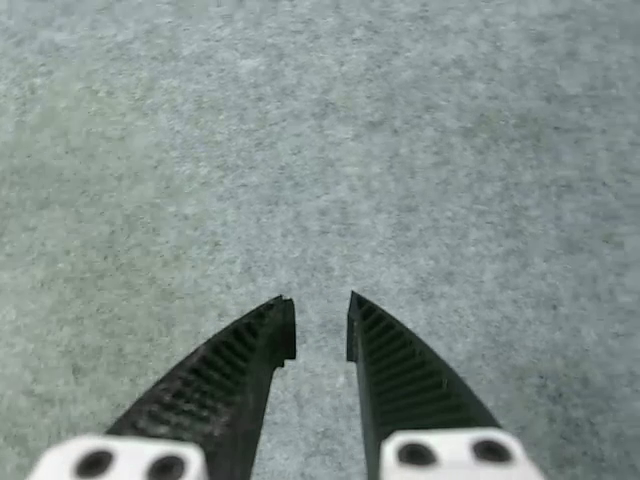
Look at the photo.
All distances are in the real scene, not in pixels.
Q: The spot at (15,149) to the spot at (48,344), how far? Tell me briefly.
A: 0.128 m
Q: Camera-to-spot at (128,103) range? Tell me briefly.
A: It's roughly 0.292 m from the lens.
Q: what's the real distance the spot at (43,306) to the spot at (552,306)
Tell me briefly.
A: About 0.310 m apart.
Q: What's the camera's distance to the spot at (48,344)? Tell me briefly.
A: The camera is 0.288 m from the spot at (48,344).
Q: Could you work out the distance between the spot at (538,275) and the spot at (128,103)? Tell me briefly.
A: 0.270 m
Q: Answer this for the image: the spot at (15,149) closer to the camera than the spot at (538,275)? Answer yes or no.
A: No.
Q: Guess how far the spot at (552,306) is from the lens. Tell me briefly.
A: Roughly 0.255 m.
